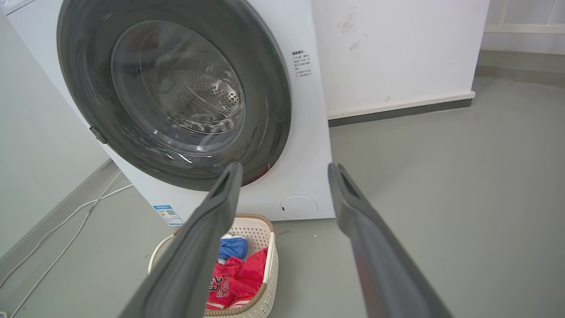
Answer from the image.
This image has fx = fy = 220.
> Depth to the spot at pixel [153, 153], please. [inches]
That's 21.9 inches.
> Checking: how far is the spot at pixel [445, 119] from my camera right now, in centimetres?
That's 95.4 centimetres.
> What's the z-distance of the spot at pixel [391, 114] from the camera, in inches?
The spot at pixel [391, 114] sits about 41.1 inches away.
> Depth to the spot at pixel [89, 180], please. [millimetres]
About 1184 millimetres.
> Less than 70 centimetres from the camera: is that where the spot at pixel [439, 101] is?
no
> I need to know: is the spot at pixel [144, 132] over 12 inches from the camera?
yes
